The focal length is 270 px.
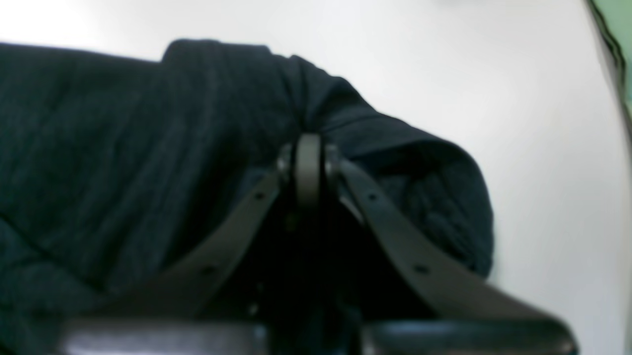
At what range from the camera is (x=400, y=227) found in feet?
0.232

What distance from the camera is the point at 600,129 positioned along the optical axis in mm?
194

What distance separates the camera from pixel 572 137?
0.620 feet

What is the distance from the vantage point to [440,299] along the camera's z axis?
0.048 metres

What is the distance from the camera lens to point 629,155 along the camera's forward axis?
194 mm

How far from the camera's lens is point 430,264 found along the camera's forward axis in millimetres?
58
